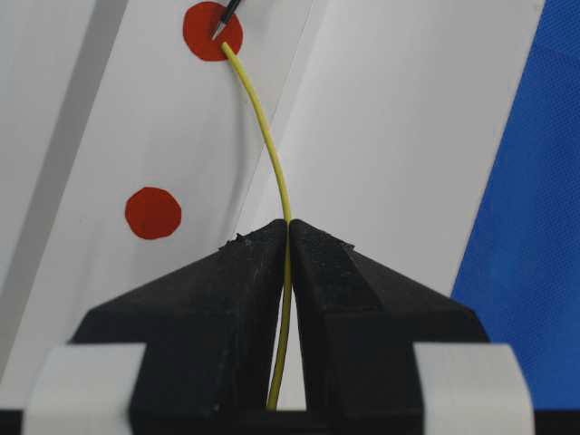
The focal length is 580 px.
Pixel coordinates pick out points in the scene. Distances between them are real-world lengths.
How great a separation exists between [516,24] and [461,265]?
93 millimetres

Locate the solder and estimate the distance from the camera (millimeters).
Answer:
(263, 127), 178 millimeters

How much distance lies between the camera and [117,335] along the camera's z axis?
0.073 meters

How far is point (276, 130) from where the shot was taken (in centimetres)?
20.0

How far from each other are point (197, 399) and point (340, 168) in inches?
6.02

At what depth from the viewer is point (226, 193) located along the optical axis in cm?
18.3

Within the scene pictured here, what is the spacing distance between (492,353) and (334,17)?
0.525 ft

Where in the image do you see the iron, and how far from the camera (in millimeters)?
[224,19], 170 millimeters

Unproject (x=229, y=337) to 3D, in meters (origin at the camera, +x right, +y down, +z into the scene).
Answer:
(-0.006, 0.015, 0.072)

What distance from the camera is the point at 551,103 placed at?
22.3 cm

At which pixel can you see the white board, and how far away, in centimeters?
(390, 118), 20.9 centimeters

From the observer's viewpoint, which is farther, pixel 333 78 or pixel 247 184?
pixel 333 78

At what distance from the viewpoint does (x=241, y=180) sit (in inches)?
7.24

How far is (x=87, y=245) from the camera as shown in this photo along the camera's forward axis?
17.9 centimetres

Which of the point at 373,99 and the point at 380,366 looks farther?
the point at 373,99

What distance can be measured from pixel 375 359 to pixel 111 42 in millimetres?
143

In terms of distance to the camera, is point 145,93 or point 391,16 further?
point 391,16

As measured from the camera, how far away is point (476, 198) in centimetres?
21.6

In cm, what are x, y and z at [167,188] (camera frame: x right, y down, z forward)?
(-3.5, -0.8, 18.0)

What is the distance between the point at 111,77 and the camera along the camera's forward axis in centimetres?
17.5
